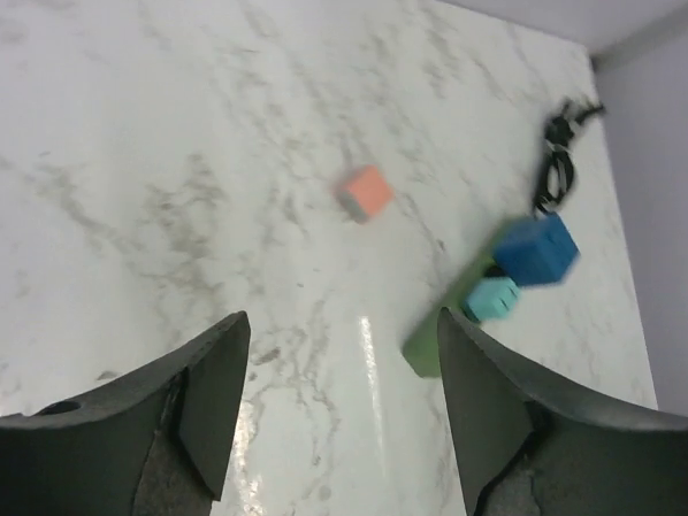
Estimate the camera's range to the spot at (x=260, y=25). Use a full sentence.
The spot at (x=260, y=25) has a depth from the camera of 443 mm.
is the spot at (x=35, y=189) nearer to camera compared to the spot at (x=681, y=139)
Reply YES or NO.
YES
Measure the straight-line distance from the spot at (x=260, y=25) to the spot at (x=396, y=292). Use a full sentence.
The actual distance between the spot at (x=260, y=25) and the spot at (x=396, y=292) is close to 298 mm.
Estimate the distance from the camera to the spot at (x=415, y=436). Use a full sentence.
In this image, the depth of the spot at (x=415, y=436) is roughly 458 mm.
Distance of the spot at (x=505, y=93) from the lens? Use a full sentence.
The distance from the camera to the spot at (x=505, y=93) comes out to 624 mm.
Work out which of the spot at (x=559, y=32) and the spot at (x=396, y=292) is closer to the camera. Use a full sentence.
Between the spot at (x=559, y=32) and the spot at (x=396, y=292), the one that comes first in depth is the spot at (x=396, y=292).
Judging from the image, how far is the spot at (x=559, y=32) from the spot at (x=415, y=436)? Use a full sentence.
The distance from the spot at (x=559, y=32) to the spot at (x=415, y=436) is 648 mm.
